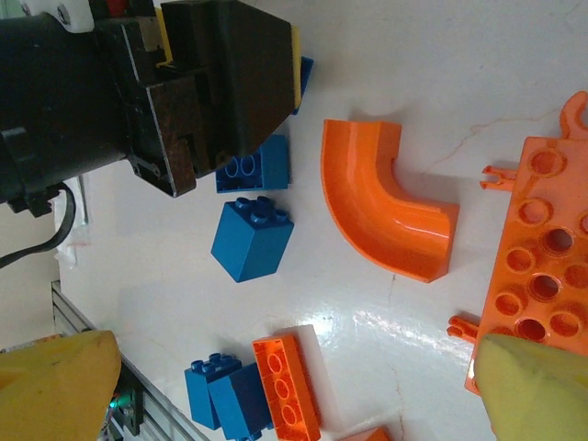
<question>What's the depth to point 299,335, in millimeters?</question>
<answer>226 millimeters</answer>
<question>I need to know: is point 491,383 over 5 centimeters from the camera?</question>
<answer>yes</answer>
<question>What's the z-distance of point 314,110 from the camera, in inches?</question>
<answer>7.9 inches</answer>
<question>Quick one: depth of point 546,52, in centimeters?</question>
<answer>12.6 centimeters</answer>
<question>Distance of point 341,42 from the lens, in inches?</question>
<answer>7.3 inches</answer>
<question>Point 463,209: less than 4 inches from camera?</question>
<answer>no</answer>
